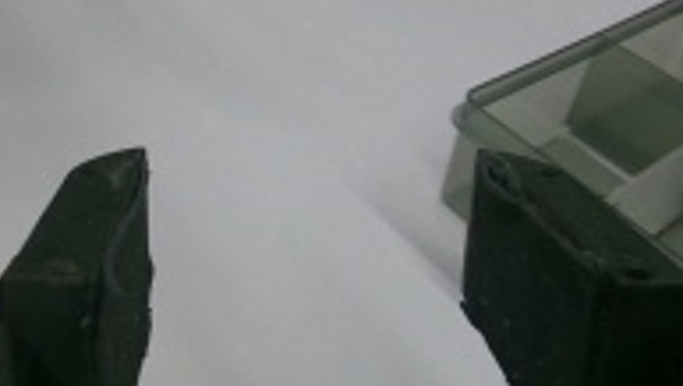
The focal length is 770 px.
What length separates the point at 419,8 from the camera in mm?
330

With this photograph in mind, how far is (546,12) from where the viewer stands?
0.341 metres

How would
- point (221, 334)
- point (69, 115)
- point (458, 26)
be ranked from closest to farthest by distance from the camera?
point (221, 334) → point (69, 115) → point (458, 26)

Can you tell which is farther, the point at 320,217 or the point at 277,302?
the point at 320,217

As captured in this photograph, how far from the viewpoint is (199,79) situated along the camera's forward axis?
277 mm

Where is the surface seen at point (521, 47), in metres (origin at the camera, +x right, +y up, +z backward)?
(0.071, 0.059, -0.319)

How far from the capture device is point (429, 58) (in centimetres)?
30.6

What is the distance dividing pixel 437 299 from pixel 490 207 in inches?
5.42

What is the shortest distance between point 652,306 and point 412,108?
0.216 m

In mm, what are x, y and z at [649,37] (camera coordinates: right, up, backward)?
(104, 54, -276)

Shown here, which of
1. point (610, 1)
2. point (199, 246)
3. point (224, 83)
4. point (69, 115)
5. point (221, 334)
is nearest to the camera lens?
point (221, 334)

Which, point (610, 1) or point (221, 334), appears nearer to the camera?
point (221, 334)

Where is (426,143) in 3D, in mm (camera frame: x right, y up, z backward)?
(28, 17, -269)

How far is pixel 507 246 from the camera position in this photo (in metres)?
0.084

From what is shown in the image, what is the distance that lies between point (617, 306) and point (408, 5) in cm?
27.7

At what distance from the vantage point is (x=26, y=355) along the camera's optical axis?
6.4 centimetres

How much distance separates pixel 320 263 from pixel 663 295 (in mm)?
159

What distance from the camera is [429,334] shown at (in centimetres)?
21.3

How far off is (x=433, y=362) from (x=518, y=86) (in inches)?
3.37

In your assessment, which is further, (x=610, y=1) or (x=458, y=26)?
(x=610, y=1)

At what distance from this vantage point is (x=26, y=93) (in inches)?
10.22

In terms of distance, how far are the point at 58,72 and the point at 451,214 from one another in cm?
14.7

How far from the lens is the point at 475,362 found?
0.209m
